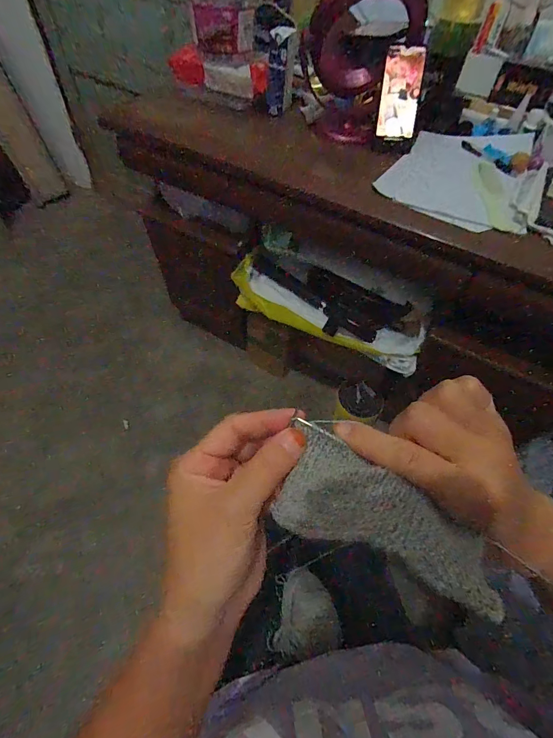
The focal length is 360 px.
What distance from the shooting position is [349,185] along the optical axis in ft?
2.450

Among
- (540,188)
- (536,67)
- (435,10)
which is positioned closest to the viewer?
(540,188)

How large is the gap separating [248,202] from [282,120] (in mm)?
177

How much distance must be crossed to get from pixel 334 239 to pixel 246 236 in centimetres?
21.8

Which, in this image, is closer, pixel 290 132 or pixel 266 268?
pixel 290 132

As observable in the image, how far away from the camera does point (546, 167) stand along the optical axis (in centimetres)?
62.0

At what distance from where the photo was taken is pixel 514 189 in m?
0.603

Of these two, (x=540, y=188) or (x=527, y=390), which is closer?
(x=540, y=188)

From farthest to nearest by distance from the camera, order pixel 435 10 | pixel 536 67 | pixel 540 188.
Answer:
pixel 435 10, pixel 536 67, pixel 540 188

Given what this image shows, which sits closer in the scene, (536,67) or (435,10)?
(536,67)

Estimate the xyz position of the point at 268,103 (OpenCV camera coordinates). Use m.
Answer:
(-0.016, -0.549, 0.737)

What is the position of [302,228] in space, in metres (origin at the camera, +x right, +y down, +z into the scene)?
(0.060, -0.326, 0.826)

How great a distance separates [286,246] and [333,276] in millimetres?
135

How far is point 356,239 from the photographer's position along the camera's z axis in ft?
2.550

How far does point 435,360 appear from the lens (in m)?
0.775

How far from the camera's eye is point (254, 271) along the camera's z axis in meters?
0.886

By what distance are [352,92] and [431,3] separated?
0.267m

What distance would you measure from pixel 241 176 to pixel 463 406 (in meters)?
0.800

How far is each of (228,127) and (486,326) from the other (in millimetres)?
683

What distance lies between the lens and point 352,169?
2.407ft

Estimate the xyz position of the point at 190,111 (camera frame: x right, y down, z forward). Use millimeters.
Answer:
(-183, -551, 763)

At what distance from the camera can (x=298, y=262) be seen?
0.850 meters

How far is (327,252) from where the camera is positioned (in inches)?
32.23
